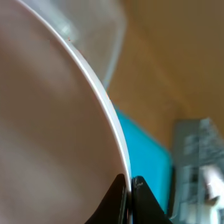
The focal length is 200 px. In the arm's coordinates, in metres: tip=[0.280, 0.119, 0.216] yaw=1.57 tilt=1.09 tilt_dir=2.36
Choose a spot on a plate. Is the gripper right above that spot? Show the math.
Plate: at (18, 125)
Where the gripper would land: (99, 181)
Error right in the picture ≈ -0.027 m
Error up in the picture ≈ 0.029 m
Picture right, in the arm's axes = (cos(yaw), sin(yaw)) = (cos(1.57), sin(1.57)) = (0.001, 1.000)
Picture up, in the arm's axes = (-sin(yaw), cos(yaw)) = (-1.000, 0.001)
Move = error right × picture right + error up × picture up = -0.027 × (0.001, 1.000) + 0.029 × (-1.000, 0.001) = (-0.029, -0.027) m
Goal = tip + move = (0.280, 0.119) + (-0.029, -0.027) = (0.251, 0.092) m
Distance to move = √((-0.029)² + (-0.027)²) = 0.040 m
Lined up (within 0.02 m)? 0.040 ≥ 0.02, so no
